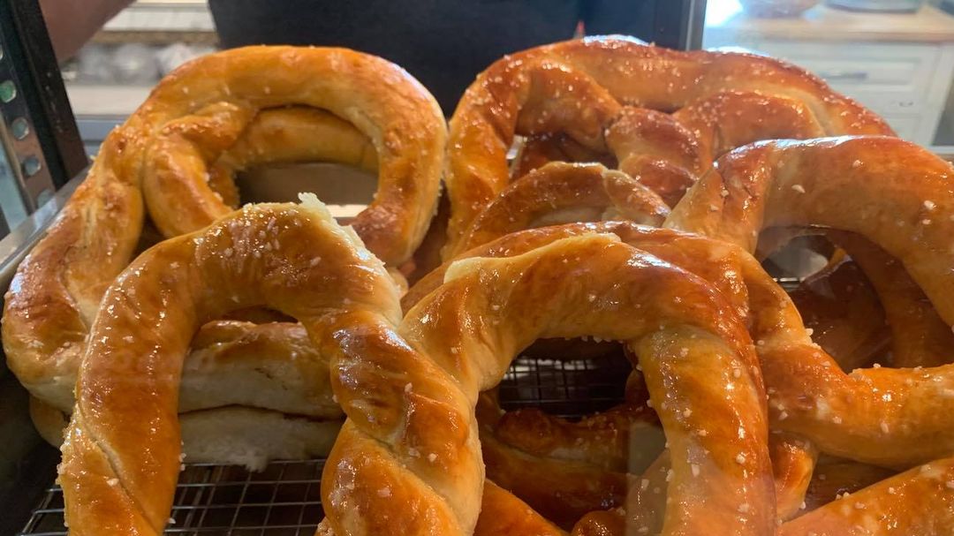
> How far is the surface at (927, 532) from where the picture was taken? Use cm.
53.7 cm
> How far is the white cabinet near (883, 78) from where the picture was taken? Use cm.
154.7 cm
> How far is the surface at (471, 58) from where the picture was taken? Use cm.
92.9 cm
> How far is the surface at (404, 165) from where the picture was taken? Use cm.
71.2 cm
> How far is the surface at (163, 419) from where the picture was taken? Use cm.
56.8 cm
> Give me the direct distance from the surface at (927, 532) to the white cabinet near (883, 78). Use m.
1.186 m
